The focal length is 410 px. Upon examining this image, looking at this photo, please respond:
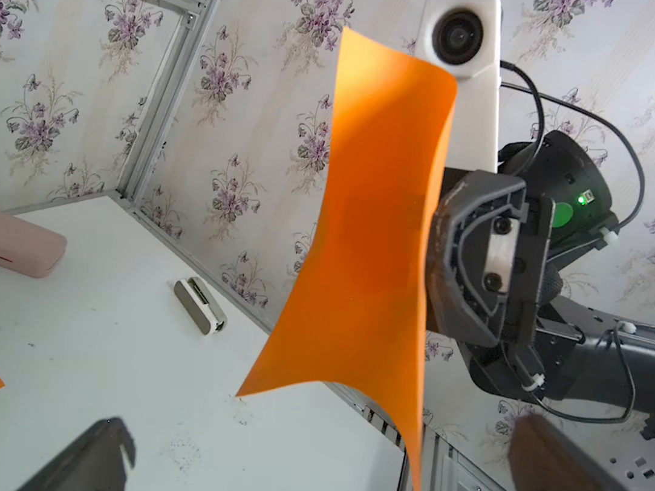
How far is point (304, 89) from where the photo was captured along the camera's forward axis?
2.387 feet

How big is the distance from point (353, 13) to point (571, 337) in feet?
1.948

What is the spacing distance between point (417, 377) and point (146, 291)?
628 mm

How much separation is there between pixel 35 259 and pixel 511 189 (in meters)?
0.624

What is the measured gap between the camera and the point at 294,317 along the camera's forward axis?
0.143 metres

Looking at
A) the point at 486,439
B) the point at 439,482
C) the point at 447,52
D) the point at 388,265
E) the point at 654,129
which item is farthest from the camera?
the point at 486,439

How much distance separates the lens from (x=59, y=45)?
1.866 ft

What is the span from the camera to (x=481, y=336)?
17.4 centimetres

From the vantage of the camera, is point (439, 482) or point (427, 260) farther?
point (439, 482)

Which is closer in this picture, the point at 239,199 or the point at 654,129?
the point at 654,129

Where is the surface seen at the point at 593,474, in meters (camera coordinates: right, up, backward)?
(0.047, -0.037, -0.076)

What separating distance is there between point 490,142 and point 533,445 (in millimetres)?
137

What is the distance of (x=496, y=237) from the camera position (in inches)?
6.77

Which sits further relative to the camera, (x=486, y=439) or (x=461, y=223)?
(x=486, y=439)

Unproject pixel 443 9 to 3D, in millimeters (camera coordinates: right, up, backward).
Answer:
(52, 100, -176)

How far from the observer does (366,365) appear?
0.447ft

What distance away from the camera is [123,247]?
710mm

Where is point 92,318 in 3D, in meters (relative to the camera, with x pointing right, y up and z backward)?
(-0.328, -0.094, -0.575)

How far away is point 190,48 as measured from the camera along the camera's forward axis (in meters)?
0.751

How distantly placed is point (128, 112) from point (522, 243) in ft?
2.569

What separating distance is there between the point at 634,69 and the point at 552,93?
108 millimetres

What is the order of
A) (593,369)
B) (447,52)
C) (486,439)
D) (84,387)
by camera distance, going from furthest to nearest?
(486,439) > (84,387) > (593,369) > (447,52)

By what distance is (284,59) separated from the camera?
724mm
